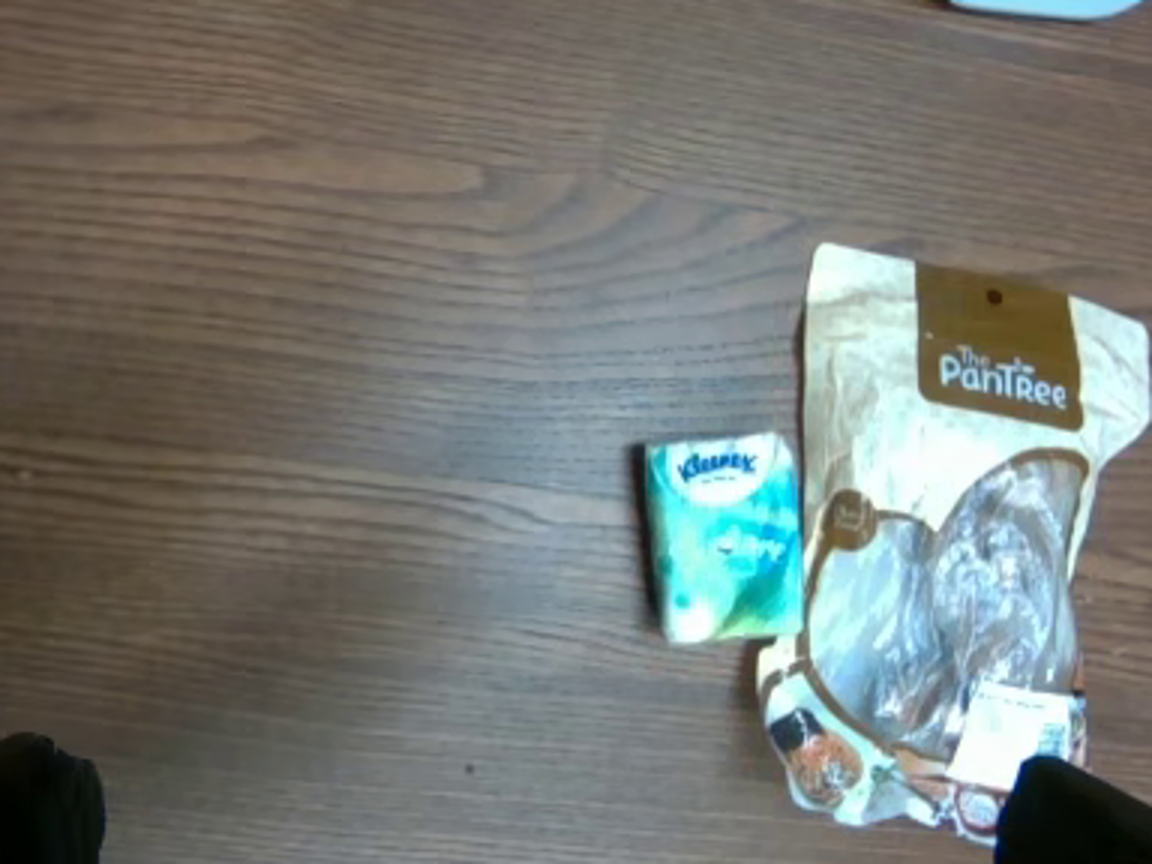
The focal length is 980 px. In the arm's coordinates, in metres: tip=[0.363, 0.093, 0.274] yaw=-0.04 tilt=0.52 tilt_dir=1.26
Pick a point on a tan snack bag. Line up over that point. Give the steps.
Tan snack bag: at (976, 373)
Spot straight below the gripper: (423, 569)
Gap right in the picture ≈ 0.214 m
Gap up in the picture ≈ 0.080 m
Picture right, in the arm's axes = (cos(yaw), sin(yaw)) = (cos(-0.04), sin(-0.04)) = (0.999, -0.040)
Picture up, in the arm's axes = (-sin(yaw), cos(yaw)) = (0.040, 0.999)
Move = gap right × picture right + gap up × picture up = 0.214 × (0.999, -0.040) + 0.080 × (0.040, 0.999) = (0.217, 0.071) m
Goal = tip + move = (0.363, 0.093) + (0.217, 0.071) = (0.580, 0.164) m
Length of the move = √(0.217² + 0.071²) = 0.228 m
Lined up before moving (within 0.02 m)? 0.228 ≥ 0.02, so no
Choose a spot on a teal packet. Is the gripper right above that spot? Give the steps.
Teal packet: at (724, 481)
Spot straight below the gripper: (423, 569)
Gap right in the picture ≈ 0.109 m
Gap up in the picture ≈ 0.035 m
Picture right, in the arm's axes = (cos(yaw), sin(yaw)) = (cos(-0.04), sin(-0.04)) = (0.999, -0.040)
Picture up, in the arm's axes = (-sin(yaw), cos(yaw)) = (0.040, 0.999)
Move = gap right × picture right + gap up × picture up = 0.109 × (0.999, -0.040) + 0.035 × (0.040, 0.999) = (0.110, 0.031) m
Goal = tip + move = (0.363, 0.093) + (0.110, 0.031) = (0.473, 0.124) m
Length of the move = √(0.110² + 0.031²) = 0.114 m
Lined up (within 0.02 m)? 0.114 ≥ 0.02, so no
